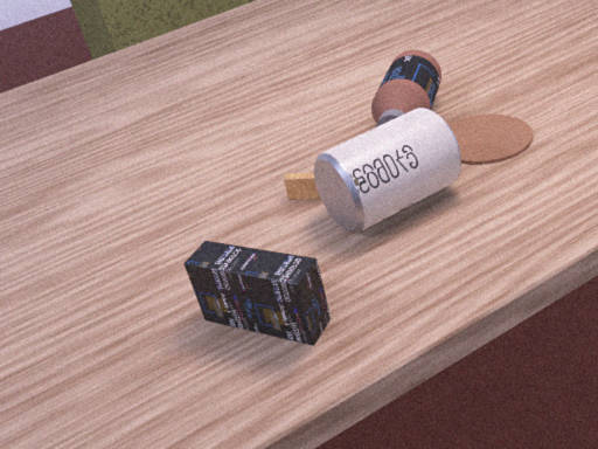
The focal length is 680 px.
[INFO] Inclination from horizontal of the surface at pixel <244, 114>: 0°
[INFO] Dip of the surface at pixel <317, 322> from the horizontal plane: 90°
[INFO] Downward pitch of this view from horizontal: 33°
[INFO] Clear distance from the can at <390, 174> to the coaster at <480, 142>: 2.9 centimetres
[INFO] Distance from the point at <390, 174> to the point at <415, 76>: 18.7 centimetres
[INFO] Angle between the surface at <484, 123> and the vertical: 90°
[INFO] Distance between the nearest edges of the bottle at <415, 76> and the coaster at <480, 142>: 1.5 centimetres
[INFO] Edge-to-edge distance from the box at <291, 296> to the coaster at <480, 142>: 23.1 centimetres
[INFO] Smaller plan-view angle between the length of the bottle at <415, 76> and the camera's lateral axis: 71°
